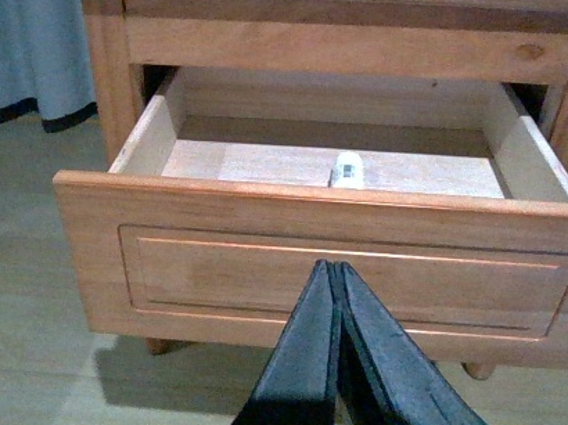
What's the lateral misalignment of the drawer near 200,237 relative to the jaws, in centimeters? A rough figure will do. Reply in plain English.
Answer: To line the gripper up with the drawer near 200,237, it needs to move 6 centimeters left.
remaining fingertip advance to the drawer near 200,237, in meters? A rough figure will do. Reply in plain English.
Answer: The remaining forward travel before the fingers are even with the drawer near 200,237 is 0.21 meters.
